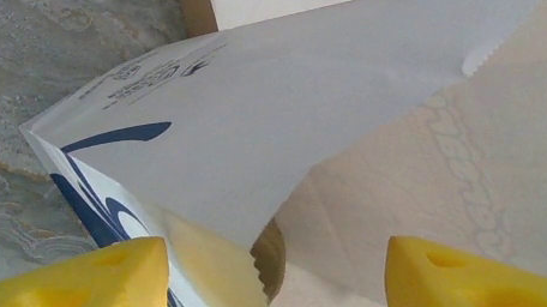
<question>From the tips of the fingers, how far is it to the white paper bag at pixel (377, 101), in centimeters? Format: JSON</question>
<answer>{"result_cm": 3.8}</answer>
